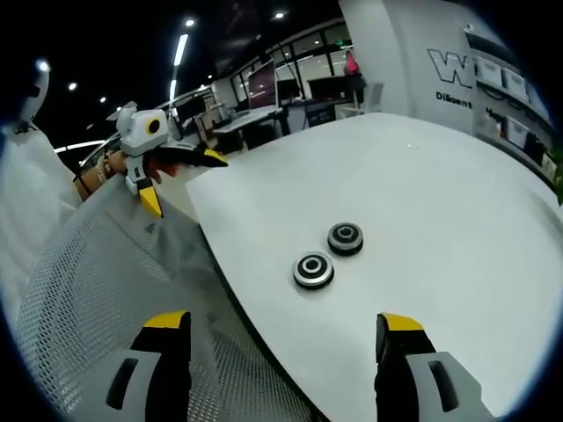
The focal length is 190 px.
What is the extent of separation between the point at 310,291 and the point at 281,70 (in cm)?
488.5

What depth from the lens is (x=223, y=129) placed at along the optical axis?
702 millimetres

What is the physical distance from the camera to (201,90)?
3878 millimetres

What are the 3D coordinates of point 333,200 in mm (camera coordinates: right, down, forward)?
(82, -35, 299)

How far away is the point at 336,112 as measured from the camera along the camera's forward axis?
1.964 m

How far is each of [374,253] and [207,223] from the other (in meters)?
0.287

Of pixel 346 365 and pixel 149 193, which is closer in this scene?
pixel 346 365

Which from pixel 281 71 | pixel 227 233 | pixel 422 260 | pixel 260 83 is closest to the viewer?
pixel 422 260

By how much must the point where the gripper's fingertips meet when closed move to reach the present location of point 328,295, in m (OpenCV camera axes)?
(0.042, 0.014, 0.053)

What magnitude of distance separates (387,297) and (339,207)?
160mm

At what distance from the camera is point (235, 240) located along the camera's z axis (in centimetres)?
27.7

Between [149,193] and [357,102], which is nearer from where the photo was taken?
[149,193]

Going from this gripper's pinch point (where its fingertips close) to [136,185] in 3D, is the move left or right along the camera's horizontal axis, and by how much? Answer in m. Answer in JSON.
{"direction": "left", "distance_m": 0.202}

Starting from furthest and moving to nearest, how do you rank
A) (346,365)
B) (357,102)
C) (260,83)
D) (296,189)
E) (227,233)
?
(357,102) > (260,83) > (296,189) > (227,233) > (346,365)

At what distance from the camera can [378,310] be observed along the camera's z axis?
15.0 cm

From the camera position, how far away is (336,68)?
2.470m

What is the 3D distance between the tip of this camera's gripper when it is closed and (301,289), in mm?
68

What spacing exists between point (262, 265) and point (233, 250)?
58 millimetres

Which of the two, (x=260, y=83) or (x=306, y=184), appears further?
(x=260, y=83)

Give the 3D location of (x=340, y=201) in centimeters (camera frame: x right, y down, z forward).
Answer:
(9.3, -3.3, 29.3)

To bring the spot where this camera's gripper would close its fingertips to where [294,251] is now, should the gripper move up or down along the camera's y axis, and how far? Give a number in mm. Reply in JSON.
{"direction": "up", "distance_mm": 24}

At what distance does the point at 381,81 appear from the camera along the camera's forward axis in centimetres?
142.1

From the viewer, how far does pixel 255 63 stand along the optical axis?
3630mm

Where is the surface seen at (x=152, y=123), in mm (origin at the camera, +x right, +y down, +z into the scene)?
(-198, -149, 200)

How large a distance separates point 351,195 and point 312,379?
27.4cm

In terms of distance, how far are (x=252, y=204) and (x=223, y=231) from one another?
0.260 ft

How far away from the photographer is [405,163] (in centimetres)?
35.4
